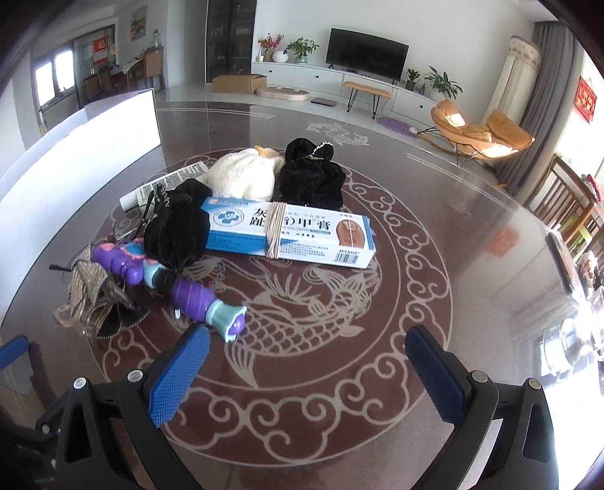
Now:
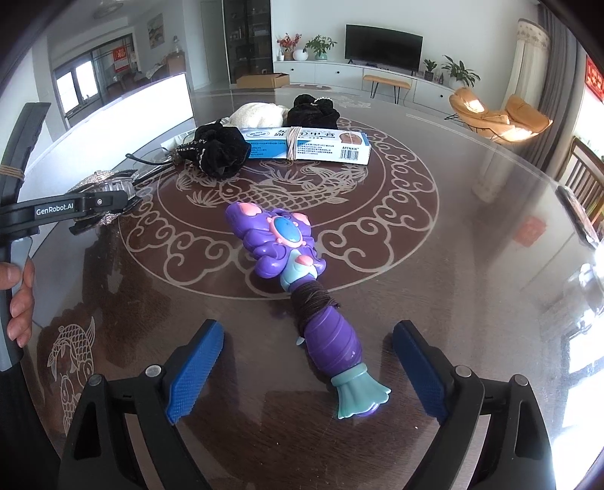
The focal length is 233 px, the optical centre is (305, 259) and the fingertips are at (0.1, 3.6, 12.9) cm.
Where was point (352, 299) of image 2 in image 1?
[371, 453]
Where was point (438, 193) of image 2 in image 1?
[451, 296]
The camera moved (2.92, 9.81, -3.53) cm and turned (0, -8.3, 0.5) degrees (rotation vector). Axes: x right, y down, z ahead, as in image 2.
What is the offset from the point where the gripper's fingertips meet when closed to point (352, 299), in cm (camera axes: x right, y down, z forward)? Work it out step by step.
Same point in image 1: (371, 453)
Lens distortion: too large to triangulate
Depth by eye ≈ 13.2 cm
Right of the camera = (x − centre x) × depth ÷ focal length = (352 − 305) × 13.2 ÷ 233 = 2.7 cm
Down from the camera = (y − centre y) × depth ÷ focal length = (299 − 259) × 13.2 ÷ 233 = 2.3 cm
Offset = (right, down, depth) − fingertips = (2.7, 2.3, 13.2) − (0.1, 3.6, 12.9) = (2.6, -1.3, 0.3) cm
If I closed now, would that point be between the fingertips? maybe
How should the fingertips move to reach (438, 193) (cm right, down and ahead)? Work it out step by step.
Same point in image 1: (451, 296)
Lens distortion: too large to triangulate
Depth by eye ≈ 19.7 cm
Right of the camera ≈ 13.1 cm
Down from the camera ≈ -6.5 cm
Offset = (right, down, depth) − fingertips = (13.1, -6.5, 19.7) − (0.1, 3.6, 12.9) = (13.0, -10.1, 6.8) cm
If I closed now, would that point be between the fingertips? no
